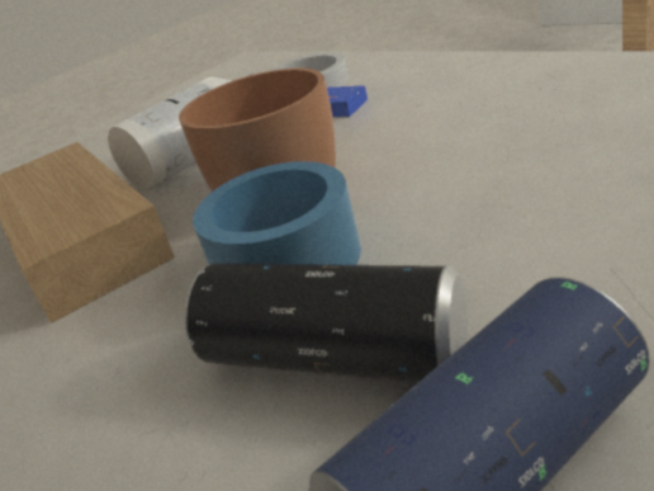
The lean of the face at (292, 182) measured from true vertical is 0 deg.
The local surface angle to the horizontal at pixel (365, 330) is 57 deg.
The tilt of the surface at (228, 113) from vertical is 2 deg.
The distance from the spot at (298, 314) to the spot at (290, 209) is 16 cm.
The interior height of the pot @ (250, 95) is 7 cm.
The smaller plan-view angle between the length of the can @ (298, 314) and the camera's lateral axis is 18 deg.
